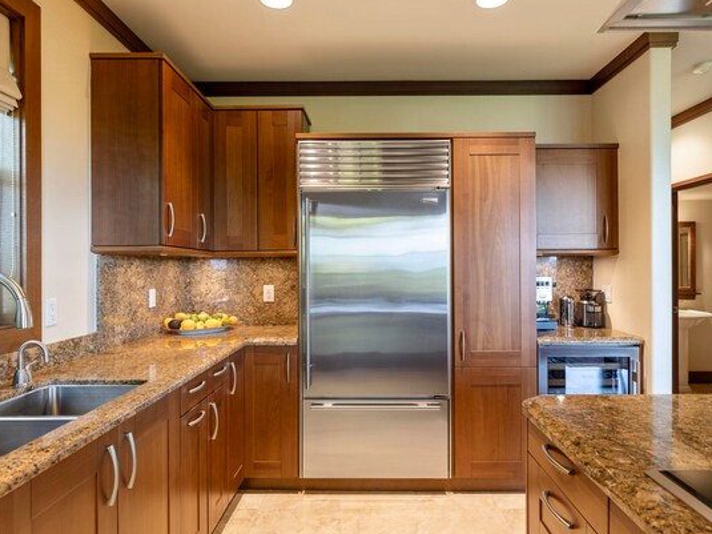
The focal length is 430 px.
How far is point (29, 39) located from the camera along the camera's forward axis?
1.77 m

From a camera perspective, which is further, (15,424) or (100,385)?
(100,385)

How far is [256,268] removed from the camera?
314cm

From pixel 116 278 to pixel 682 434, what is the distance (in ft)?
8.11

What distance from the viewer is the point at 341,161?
2.58 metres

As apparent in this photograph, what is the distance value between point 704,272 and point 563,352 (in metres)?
3.20

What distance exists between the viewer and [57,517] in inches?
41.2

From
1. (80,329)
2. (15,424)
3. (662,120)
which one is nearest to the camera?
(15,424)

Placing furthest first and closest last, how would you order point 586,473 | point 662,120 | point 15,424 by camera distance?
point 662,120 → point 15,424 → point 586,473

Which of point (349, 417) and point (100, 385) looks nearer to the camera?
point (100, 385)

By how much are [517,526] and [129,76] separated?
9.82 feet

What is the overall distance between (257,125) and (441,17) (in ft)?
4.15

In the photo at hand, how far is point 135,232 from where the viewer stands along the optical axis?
2129mm

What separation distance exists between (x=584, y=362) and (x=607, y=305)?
60 cm

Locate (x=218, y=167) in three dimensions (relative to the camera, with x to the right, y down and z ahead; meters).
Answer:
(-0.88, -0.64, 2.79)

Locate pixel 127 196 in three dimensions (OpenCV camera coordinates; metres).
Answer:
(-1.12, -0.34, 2.14)

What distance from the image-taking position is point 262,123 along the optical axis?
2.79 meters

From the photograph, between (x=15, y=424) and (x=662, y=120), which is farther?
(x=662, y=120)

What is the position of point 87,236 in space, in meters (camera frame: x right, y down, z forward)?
(-1.30, -0.15, 2.12)

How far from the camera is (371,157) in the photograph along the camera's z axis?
101 inches

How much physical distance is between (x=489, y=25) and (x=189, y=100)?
1.72 metres

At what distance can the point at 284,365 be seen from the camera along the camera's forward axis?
101 inches

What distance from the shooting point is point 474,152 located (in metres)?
2.54
